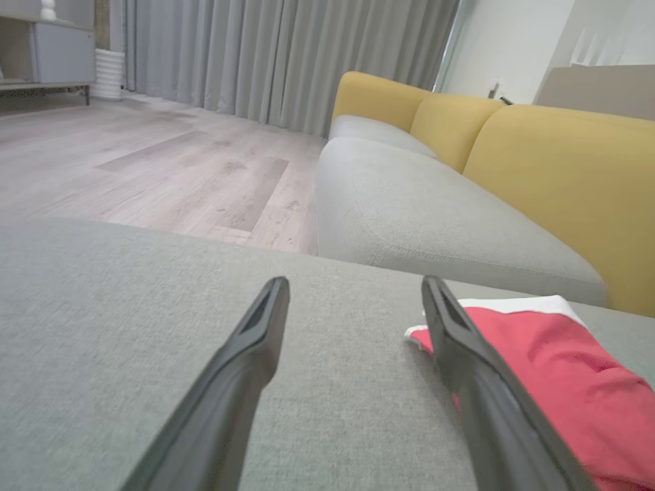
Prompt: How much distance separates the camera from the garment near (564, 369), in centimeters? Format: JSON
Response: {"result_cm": 21.0}

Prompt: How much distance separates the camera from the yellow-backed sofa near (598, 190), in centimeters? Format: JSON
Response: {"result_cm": 77.3}

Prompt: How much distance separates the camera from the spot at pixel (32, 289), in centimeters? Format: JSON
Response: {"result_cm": 24.6}

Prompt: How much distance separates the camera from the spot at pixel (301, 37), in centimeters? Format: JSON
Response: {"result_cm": 317.8}

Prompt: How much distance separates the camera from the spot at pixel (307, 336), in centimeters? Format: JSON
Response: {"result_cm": 24.5}

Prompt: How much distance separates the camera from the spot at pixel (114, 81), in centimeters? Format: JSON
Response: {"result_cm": 270.2}

